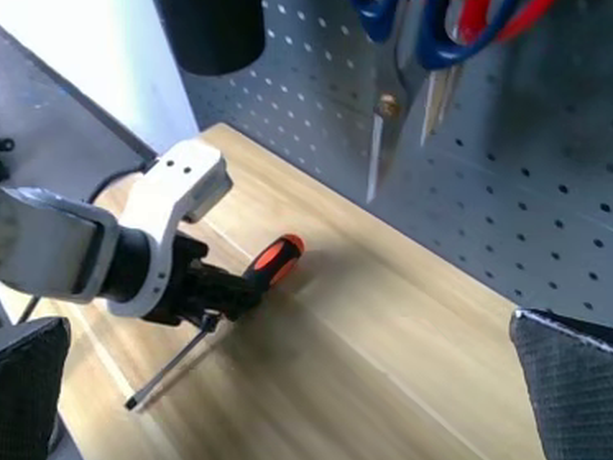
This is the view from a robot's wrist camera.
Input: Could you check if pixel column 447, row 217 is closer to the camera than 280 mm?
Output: no
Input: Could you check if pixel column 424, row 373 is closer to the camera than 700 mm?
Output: yes
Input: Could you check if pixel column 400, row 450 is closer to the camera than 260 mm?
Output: no
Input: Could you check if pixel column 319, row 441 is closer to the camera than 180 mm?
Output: no
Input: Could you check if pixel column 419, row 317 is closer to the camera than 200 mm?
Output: no
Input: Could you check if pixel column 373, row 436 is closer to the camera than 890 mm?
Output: yes
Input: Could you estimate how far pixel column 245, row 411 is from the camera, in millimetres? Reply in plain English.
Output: That's 430 mm.
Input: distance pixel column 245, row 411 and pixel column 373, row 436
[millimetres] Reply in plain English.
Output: Around 90 mm.
